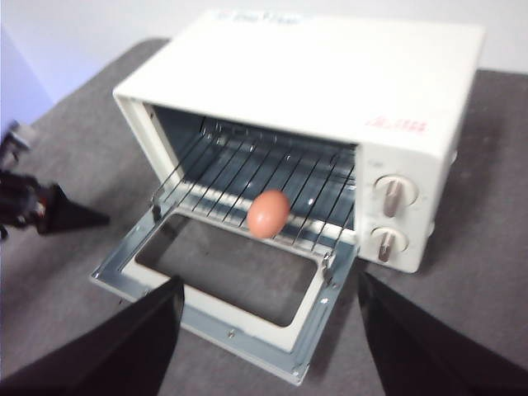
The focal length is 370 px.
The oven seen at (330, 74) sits 31 cm from the gripper's fingertips.
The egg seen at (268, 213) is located 28 cm from the end effector's fingertips.
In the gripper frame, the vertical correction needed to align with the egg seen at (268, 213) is 9 cm down.
